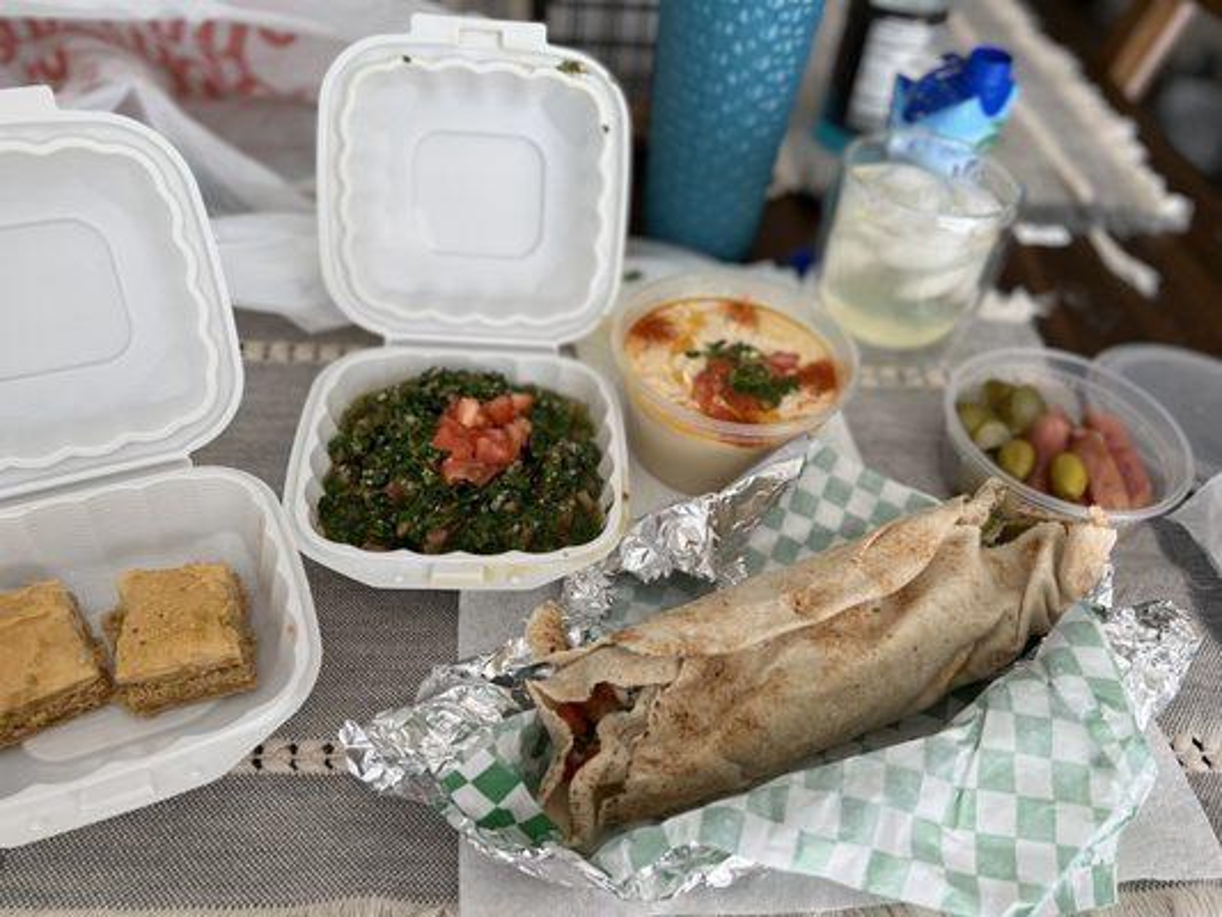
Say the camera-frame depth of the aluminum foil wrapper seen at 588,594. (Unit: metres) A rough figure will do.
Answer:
0.50 metres
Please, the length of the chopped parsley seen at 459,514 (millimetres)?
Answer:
108 millimetres
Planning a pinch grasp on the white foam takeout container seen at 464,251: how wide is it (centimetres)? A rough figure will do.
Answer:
13 centimetres
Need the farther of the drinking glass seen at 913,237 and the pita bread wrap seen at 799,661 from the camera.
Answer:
The drinking glass
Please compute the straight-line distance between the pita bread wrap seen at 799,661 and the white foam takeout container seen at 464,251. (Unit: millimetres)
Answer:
235 millimetres
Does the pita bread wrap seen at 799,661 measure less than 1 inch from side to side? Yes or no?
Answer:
No
